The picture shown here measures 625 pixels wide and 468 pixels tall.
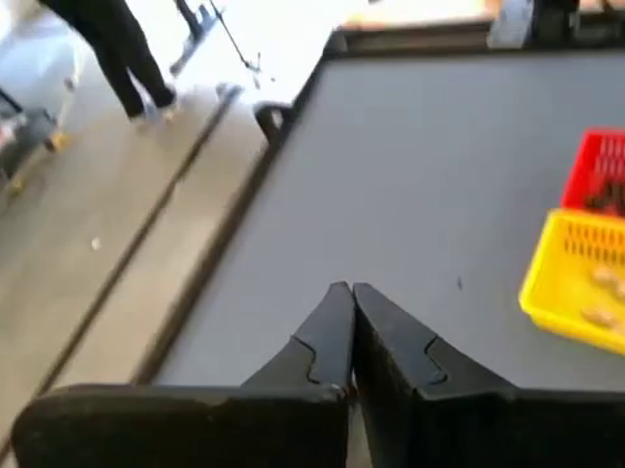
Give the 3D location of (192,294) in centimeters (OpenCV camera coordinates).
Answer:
(-16.5, 8.3, 57.3)

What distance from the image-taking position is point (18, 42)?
4207 mm

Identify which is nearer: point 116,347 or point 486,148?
point 486,148

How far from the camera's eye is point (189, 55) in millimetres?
2832

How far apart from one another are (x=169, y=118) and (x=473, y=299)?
2.41 metres

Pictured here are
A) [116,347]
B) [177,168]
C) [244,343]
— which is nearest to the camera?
[244,343]

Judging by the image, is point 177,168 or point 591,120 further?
point 177,168

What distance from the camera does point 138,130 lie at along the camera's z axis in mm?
2548

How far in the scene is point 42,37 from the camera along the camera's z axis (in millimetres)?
4074

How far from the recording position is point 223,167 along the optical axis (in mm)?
2090

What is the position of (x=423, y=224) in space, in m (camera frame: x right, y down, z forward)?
(0.137, -0.012, 0.522)

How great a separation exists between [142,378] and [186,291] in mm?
122

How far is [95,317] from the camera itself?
71.65 inches

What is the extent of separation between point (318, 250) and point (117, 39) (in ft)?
6.93

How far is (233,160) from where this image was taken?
2.09m

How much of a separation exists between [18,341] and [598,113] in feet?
7.55

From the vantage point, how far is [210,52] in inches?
108.43
